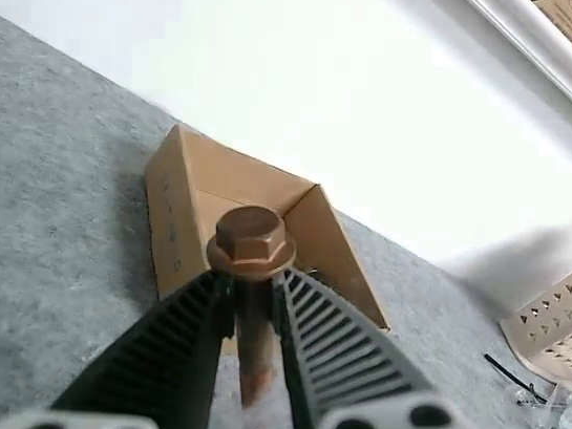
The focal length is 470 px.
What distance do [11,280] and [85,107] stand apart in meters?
0.186

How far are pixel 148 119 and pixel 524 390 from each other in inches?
18.53

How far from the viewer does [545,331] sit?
1.842 ft

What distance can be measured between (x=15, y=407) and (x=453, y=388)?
1.185 ft

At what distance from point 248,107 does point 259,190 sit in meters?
0.100

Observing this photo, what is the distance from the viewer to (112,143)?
36.4 cm

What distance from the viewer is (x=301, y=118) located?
0.476 m

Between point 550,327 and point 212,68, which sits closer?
point 212,68

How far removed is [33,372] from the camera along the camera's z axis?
0.207 meters

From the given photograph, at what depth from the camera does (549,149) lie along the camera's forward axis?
1.747 ft

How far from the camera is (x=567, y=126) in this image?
51.7 cm

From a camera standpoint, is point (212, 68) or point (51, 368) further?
point (212, 68)

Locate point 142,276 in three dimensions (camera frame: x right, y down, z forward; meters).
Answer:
(-0.088, 0.038, 0.287)

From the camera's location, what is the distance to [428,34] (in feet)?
1.442

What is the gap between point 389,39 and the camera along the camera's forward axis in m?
0.438

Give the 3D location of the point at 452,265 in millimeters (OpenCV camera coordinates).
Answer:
(216, 67, 627)

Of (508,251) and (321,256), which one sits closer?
(321,256)

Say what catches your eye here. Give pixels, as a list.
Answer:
- copper bolt [251, 243]
